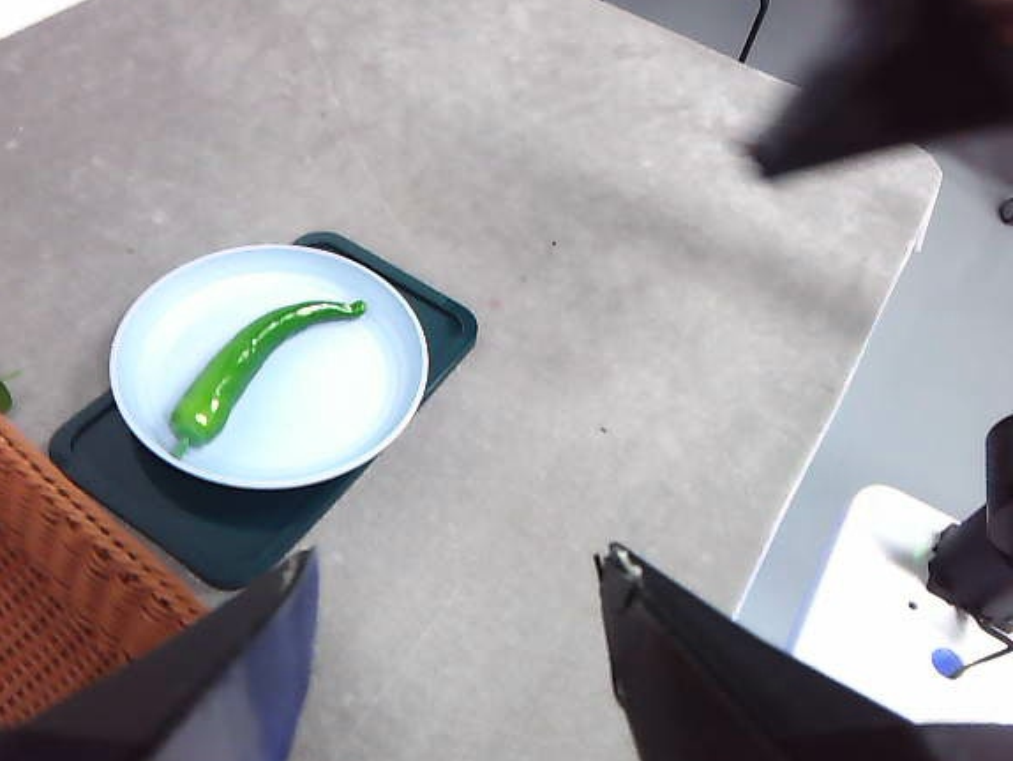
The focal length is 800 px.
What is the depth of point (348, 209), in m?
0.652
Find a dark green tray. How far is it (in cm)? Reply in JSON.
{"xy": [226, 532], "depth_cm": 47.1}
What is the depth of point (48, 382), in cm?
52.4
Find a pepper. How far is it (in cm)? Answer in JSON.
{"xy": [198, 417], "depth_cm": 49.2}
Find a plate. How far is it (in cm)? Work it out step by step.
Pixel: (336, 392)
Endpoints: (110, 367), (426, 367)
Apparent size = 426 - 110 = 316 px
True size ≈ 20.0 cm
Depth = focal length · true size / apparent size = 800 · 20.0 / 316 = 50.6 cm
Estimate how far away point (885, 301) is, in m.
0.658
